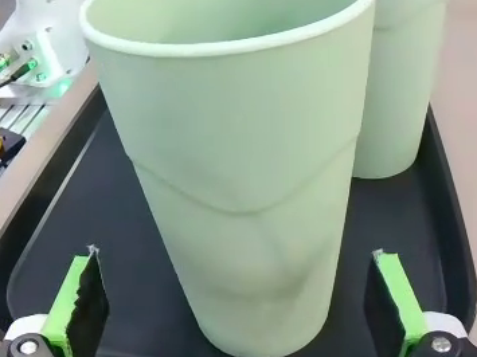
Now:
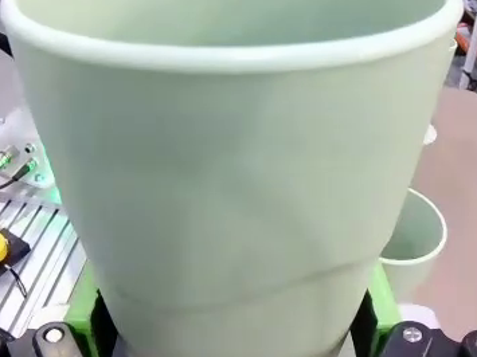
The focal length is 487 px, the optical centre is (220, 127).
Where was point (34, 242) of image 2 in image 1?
[31, 135]
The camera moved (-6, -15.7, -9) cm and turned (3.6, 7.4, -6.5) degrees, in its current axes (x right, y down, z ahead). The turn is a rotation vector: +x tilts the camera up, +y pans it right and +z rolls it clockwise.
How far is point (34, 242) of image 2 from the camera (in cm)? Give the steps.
Match in image 1: (31, 135)
Lens distortion: too large to triangulate
Depth: about 69.4 cm
